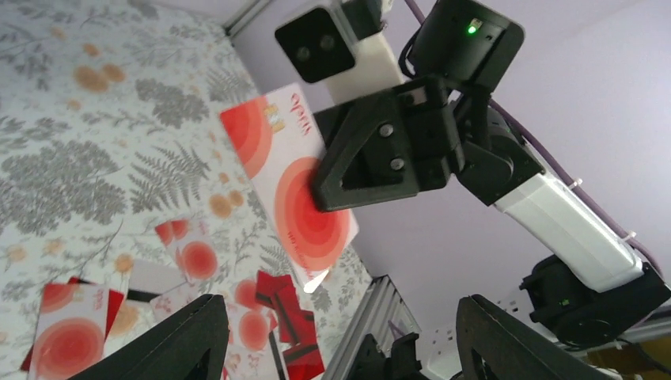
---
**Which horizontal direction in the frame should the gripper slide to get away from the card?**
Right.

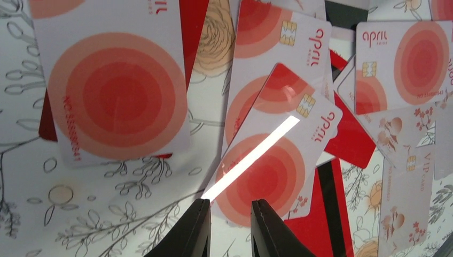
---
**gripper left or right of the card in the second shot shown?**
Left.

